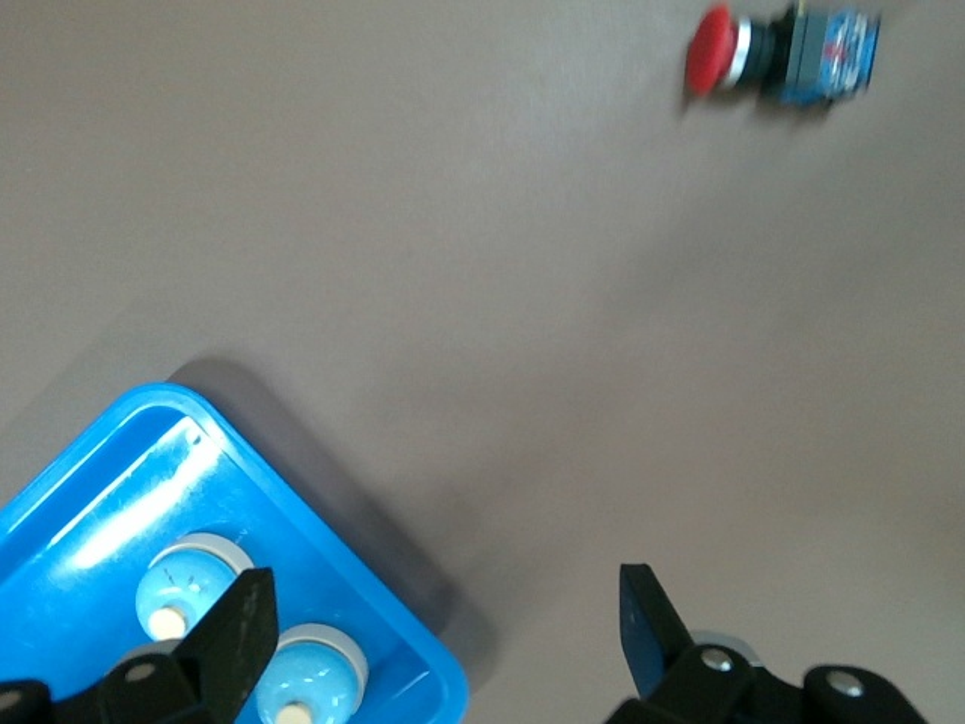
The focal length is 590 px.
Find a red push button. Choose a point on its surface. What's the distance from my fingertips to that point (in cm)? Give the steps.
Where the fingertips would meet: at (447, 577), depth ≈ 16.4 cm
Red push button: at (784, 50), depth ≈ 27.1 cm
Forward = object depth - fingertip depth = 27.1 - 16.4 = 10.7 cm
Right of the fingertips ≈ 15.1 cm
Down from the fingertips ≈ -20.7 cm
Total distance = √(forward² + right² + down²) = √(10.7² + 15.1² + (-20.7)²) = 27.8 cm
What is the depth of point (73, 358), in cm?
33.6
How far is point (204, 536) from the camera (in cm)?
34.5
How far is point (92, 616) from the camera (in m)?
0.358
